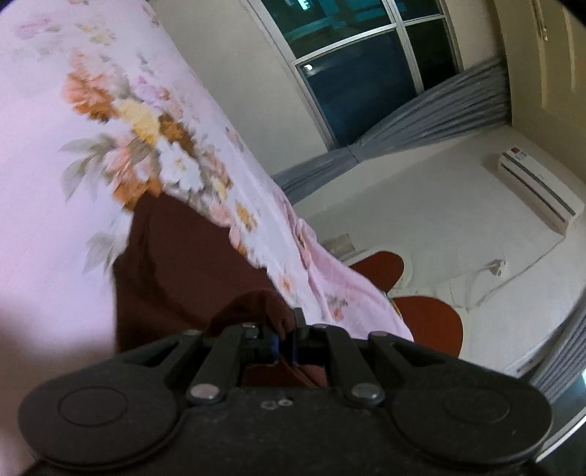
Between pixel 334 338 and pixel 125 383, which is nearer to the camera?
pixel 125 383

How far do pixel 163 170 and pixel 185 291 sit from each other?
0.676 ft

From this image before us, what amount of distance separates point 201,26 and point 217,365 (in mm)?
1836

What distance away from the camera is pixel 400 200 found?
2.015 meters

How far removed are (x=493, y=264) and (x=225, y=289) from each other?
1656 mm

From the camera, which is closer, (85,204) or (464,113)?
(85,204)

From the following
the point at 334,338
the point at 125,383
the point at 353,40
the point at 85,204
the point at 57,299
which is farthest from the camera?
the point at 353,40

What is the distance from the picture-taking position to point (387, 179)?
223.2cm

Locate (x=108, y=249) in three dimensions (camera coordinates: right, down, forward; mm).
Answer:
(-179, 2, 232)

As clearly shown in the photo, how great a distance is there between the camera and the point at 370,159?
82.17 inches

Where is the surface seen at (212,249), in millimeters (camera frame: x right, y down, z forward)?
(-116, 3, 413)

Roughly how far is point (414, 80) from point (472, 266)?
1.487 metres

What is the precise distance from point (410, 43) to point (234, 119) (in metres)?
1.485

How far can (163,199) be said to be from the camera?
1.139ft

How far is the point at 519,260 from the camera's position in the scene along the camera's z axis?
1.233 m

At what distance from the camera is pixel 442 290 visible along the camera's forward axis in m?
1.393

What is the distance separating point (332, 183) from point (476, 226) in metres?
1.191

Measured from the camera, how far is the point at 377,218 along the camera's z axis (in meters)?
2.021

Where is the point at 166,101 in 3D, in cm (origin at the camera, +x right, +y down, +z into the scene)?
(-27.2, -33.1, 51.1)

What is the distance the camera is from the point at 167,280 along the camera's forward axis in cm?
28.6

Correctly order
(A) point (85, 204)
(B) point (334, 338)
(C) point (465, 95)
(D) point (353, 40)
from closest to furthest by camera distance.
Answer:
(B) point (334, 338), (A) point (85, 204), (D) point (353, 40), (C) point (465, 95)

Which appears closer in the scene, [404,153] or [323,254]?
[323,254]

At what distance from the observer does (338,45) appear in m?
1.471
